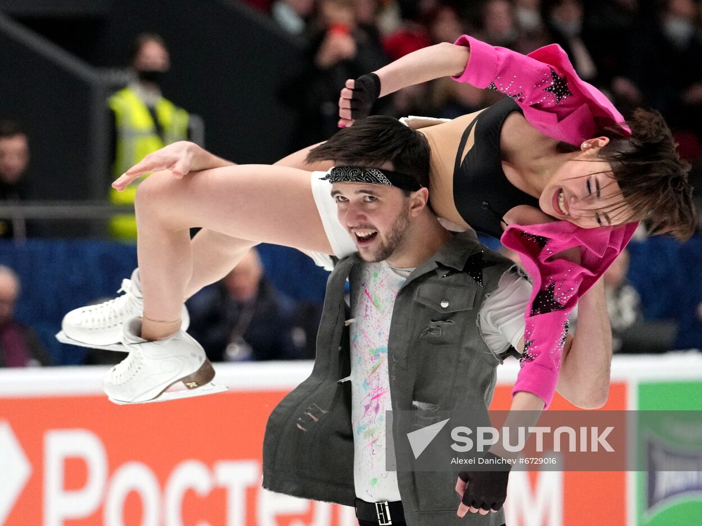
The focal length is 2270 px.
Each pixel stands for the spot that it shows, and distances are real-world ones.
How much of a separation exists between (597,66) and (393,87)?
1109 centimetres

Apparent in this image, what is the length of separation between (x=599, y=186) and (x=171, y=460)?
3.38 metres

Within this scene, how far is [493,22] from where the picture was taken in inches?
616

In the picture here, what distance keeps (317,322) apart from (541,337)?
17.4 ft

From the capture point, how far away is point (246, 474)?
8.49 meters

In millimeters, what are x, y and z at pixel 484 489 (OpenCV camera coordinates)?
(318, 543, 5421)

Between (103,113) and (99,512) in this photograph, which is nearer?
(99,512)

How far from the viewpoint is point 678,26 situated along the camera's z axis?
17.1m

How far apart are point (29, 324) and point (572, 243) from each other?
5.78m

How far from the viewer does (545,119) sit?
5612 millimetres

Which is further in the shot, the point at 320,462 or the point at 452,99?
the point at 452,99

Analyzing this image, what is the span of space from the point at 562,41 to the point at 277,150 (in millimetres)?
2159

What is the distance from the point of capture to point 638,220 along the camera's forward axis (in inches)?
218

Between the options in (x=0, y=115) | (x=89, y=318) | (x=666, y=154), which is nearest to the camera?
(x=666, y=154)

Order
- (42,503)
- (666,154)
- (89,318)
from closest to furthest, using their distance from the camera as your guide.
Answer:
(666,154) → (89,318) → (42,503)

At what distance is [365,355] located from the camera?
244 inches

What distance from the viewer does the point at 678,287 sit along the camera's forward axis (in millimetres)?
12932

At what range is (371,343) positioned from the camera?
6.15 m

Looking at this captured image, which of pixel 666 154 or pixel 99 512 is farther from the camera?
pixel 99 512

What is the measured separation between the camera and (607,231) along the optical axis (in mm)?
5619

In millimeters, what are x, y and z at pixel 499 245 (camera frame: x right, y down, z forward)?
(812, -98, 12404)

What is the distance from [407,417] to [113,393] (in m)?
1.03

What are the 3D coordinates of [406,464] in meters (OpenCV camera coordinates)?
(0.15, 0.53, 5.98)
